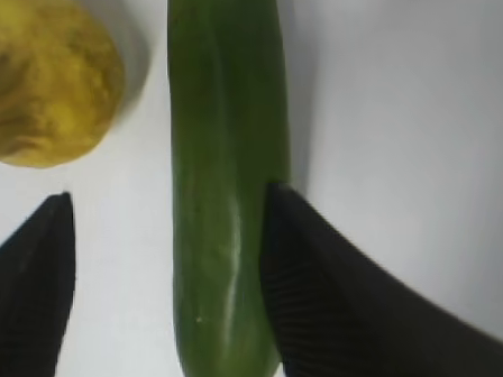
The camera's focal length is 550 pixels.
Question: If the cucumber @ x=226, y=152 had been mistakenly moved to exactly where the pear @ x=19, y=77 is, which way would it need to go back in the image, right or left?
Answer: right

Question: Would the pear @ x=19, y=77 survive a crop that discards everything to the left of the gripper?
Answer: no

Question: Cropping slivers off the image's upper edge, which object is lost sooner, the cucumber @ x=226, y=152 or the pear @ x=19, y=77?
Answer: the pear

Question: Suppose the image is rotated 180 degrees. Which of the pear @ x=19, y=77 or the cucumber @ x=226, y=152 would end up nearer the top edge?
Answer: the cucumber

